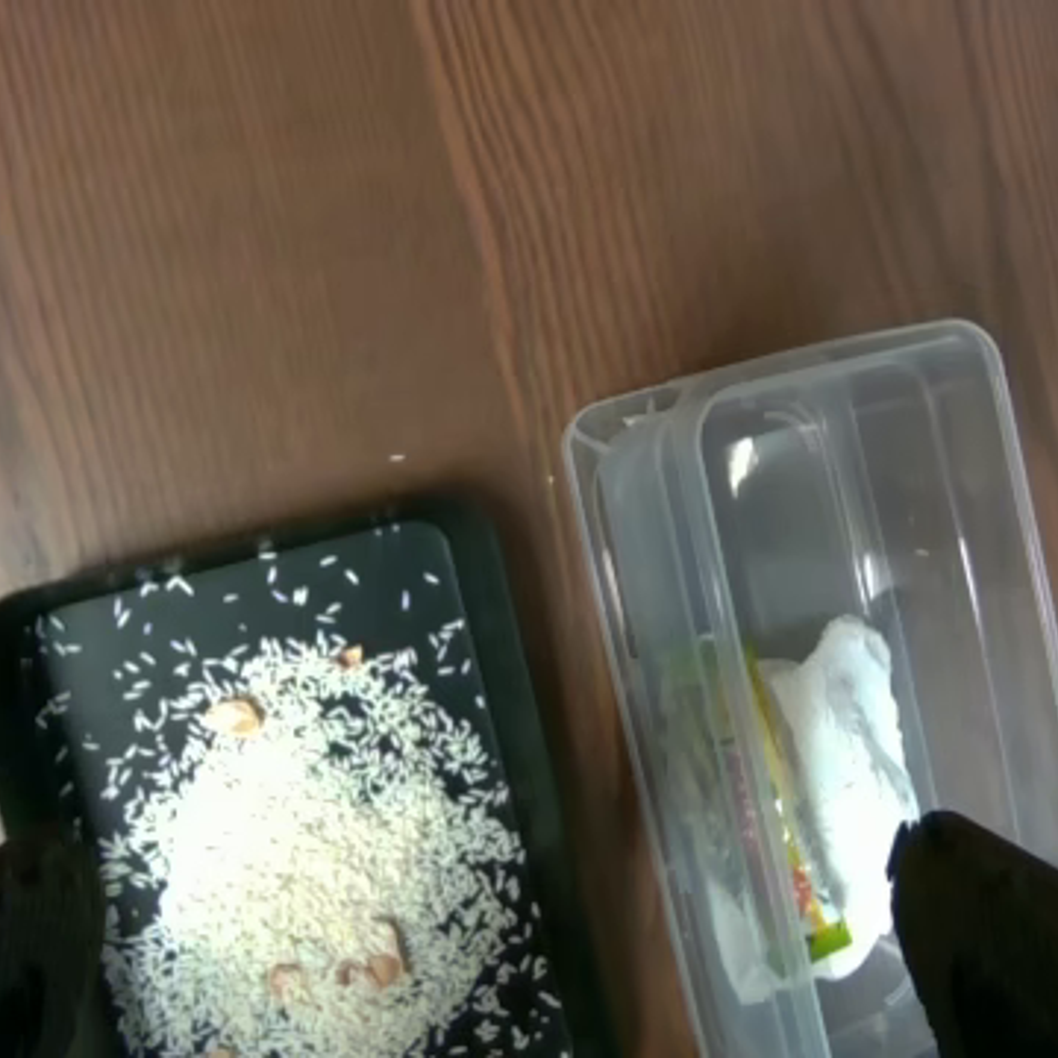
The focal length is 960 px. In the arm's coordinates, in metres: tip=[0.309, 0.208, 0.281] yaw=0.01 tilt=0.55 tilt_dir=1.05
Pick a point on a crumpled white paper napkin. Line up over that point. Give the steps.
Crumpled white paper napkin: pixel (853, 706)
Spot straight below the gripper: (267, 627)
Error right in the picture: about 0.249 m
Error up in the picture: about -0.036 m
Picture right, in the arm's axes = (cos(yaw), sin(yaw)) = (cos(0.01), sin(0.01)) = (1.000, 0.010)
Picture up, in the arm's axes = (-sin(yaw), cos(yaw)) = (-0.010, 1.000)
Move = error right * picture right + error up * picture up = 0.249 * (1.000, 0.010) + (-0.036) * (-0.010, 1.000) = (0.249, -0.034) m
Goal = tip + move = (0.309, 0.208) + (0.249, -0.034) = (0.558, 0.174) m
Distance to move = sqrt(0.249^2 + (-0.034)^2) = 0.251 m
Already lined up (within 0.02 m)? 0.251 >= 0.02, so no
